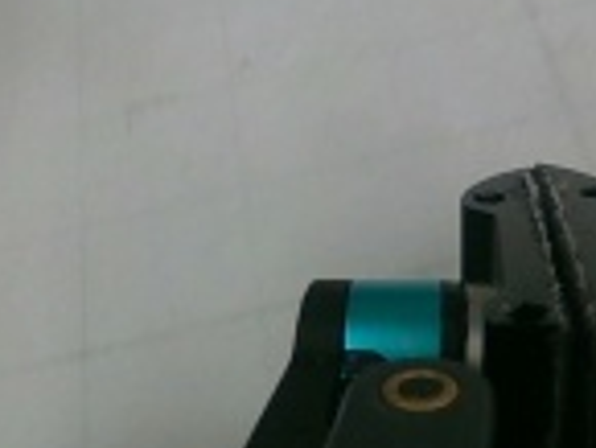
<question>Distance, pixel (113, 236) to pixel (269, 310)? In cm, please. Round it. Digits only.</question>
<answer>3</answer>
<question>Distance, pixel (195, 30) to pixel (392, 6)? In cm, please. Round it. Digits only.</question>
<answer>3</answer>
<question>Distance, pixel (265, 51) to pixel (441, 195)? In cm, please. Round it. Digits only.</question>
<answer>4</answer>
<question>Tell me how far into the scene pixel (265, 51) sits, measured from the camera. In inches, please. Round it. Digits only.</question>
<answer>6</answer>
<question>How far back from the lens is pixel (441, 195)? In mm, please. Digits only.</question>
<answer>122</answer>
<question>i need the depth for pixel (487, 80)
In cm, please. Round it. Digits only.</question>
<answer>13</answer>
